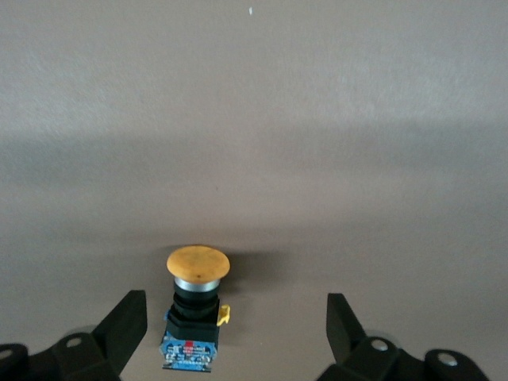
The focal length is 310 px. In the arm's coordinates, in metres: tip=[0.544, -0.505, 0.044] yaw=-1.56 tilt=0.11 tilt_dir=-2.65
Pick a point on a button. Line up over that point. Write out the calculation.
Button: at (196, 305)
Spot straight below the gripper: (237, 269)
Gap right in the picture ≈ -0.026 m
Gap up in the picture ≈ -0.012 m
Picture right, in the arm's axes = (cos(yaw), sin(yaw)) = (cos(-1.56), sin(-1.56)) = (0.011, -1.000)
Picture up, in the arm's axes = (-sin(yaw), cos(yaw)) = (1.000, 0.011)
Move = gap right × picture right + gap up × picture up = -0.026 × (0.011, -1.000) + (-0.012) × (1.000, 0.011) = (-0.012, 0.026) m
Goal = tip + move = (0.544, -0.505) + (-0.012, 0.026) = (0.532, -0.479) m
Distance to move = √((-0.012)² + 0.026²) = 0.029 m
Already lined up (within 0.02 m)? 0.029 ≥ 0.02, so no
